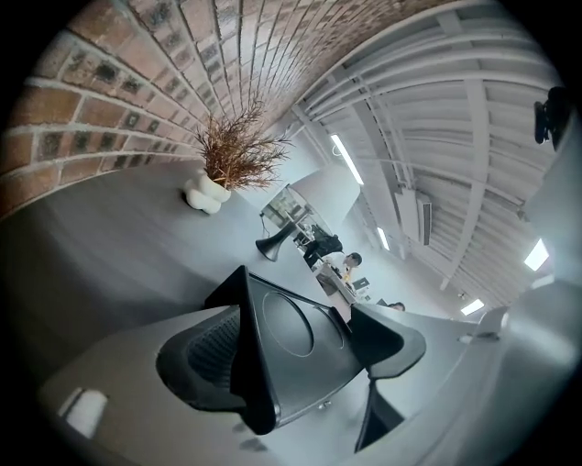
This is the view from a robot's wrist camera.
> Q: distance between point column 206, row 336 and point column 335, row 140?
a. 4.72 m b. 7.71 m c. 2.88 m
c
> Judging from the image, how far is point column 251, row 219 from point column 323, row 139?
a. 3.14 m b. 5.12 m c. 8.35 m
a
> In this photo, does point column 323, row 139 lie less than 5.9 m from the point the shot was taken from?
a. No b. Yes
b
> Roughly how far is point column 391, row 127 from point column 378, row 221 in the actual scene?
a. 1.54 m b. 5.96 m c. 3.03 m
c
